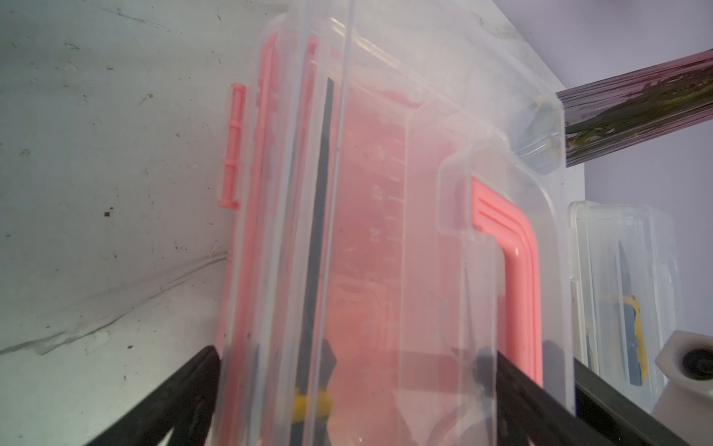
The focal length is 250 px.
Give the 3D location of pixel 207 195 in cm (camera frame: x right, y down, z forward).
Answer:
(-8.9, -1.4, 15.5)

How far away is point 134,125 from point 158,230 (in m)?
0.056

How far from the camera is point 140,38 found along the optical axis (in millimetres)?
142

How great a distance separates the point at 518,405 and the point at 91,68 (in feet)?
0.760

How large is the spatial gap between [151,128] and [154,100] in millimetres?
16

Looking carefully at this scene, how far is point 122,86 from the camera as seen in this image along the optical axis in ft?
0.447

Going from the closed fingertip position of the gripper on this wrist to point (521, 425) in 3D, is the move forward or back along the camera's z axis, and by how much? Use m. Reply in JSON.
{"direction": "back", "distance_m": 0.020}

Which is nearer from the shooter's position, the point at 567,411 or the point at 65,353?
the point at 567,411

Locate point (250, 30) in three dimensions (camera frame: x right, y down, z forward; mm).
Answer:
(-71, -124, 175)

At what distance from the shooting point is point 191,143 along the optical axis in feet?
0.498

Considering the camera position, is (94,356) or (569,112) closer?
(94,356)

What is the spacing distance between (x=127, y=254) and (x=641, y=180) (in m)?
0.831

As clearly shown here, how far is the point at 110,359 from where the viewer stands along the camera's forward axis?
0.127 m

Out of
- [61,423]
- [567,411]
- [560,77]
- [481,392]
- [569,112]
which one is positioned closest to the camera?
[567,411]

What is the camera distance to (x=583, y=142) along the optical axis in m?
0.320

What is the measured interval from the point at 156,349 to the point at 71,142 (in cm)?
10.9

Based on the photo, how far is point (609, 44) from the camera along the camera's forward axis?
0.436m

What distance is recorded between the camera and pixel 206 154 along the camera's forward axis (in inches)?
6.12

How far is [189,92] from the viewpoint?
153mm

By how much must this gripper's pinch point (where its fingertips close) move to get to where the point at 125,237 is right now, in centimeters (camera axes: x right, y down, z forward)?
(-12.1, -4.1, 3.8)

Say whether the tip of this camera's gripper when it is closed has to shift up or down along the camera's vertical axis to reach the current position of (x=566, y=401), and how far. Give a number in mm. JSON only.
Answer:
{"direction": "down", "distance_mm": 38}

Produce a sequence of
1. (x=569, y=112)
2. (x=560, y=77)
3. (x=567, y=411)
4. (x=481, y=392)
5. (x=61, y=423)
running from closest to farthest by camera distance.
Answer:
(x=567, y=411) → (x=481, y=392) → (x=61, y=423) → (x=569, y=112) → (x=560, y=77)

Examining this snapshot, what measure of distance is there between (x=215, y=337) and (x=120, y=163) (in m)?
0.105

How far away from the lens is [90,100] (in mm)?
129

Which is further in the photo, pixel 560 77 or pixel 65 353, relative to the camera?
pixel 560 77

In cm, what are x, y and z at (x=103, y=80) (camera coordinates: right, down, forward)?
(-13.2, -6.9, 13.2)

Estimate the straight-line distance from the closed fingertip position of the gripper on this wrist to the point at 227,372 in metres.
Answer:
0.046
